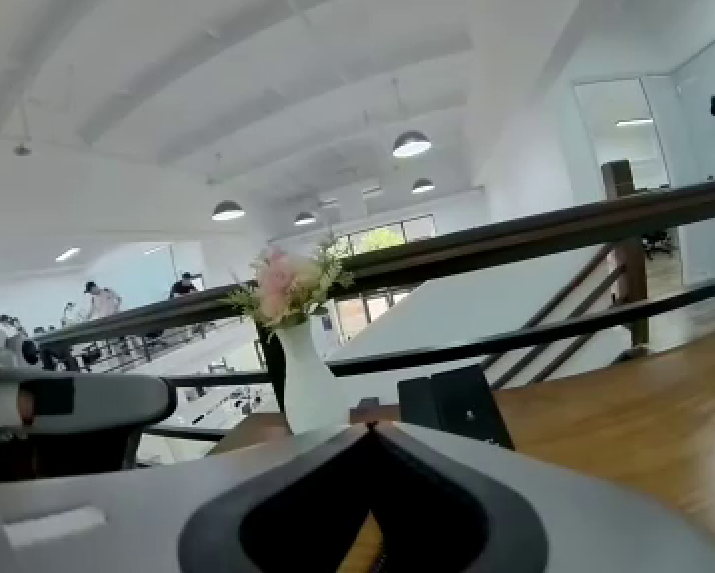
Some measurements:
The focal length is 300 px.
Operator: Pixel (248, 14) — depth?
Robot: 2.71 meters
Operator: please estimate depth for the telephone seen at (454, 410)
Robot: 0.44 meters
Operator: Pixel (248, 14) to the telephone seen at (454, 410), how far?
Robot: 4.29 meters
